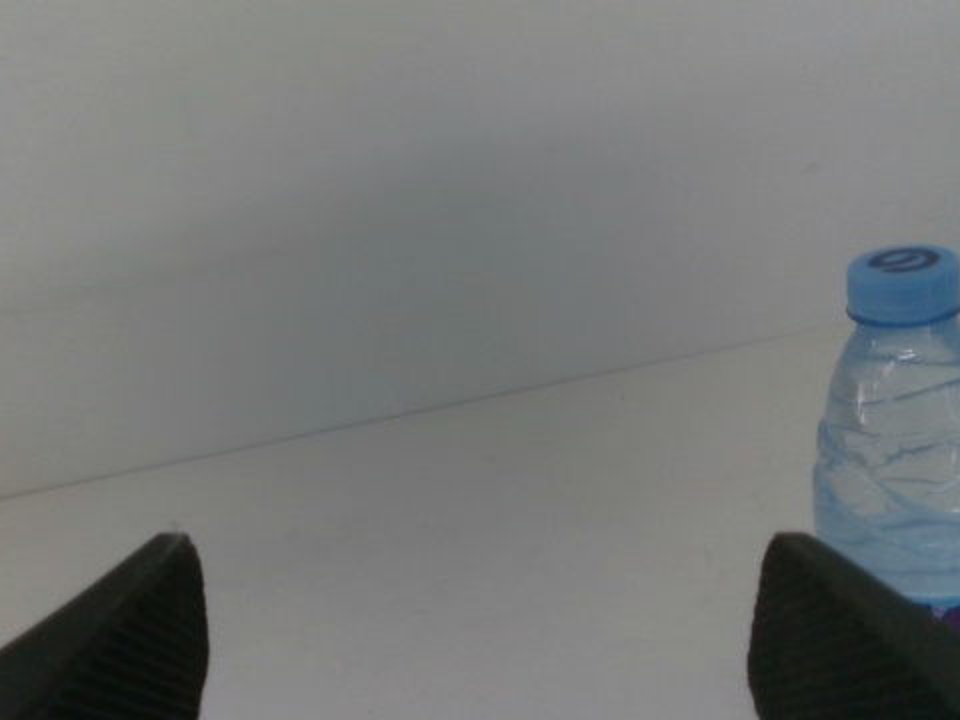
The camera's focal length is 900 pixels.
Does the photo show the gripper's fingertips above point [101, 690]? Yes.
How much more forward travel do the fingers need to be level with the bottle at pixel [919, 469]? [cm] The bottle at pixel [919, 469] is 15.0 centimetres ahead.
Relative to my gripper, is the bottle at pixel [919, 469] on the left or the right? Right, judging by the image.
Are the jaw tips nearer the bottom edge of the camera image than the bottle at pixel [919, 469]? Yes.
